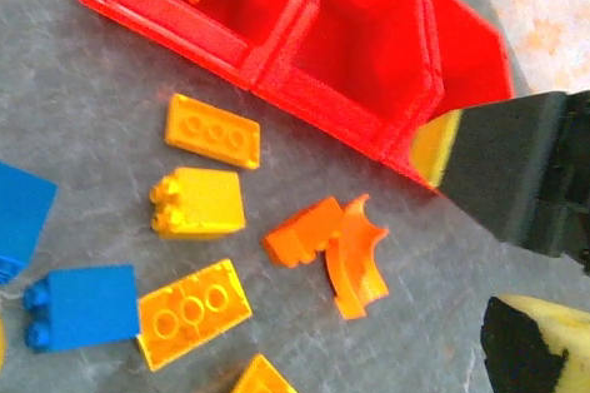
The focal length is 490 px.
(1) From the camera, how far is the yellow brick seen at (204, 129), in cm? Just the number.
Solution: 31.1
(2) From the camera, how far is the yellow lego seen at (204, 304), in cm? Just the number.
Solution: 25.2
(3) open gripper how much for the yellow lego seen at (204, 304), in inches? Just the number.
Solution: 1.3
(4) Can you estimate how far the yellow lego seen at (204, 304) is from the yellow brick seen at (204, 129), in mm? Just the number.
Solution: 109
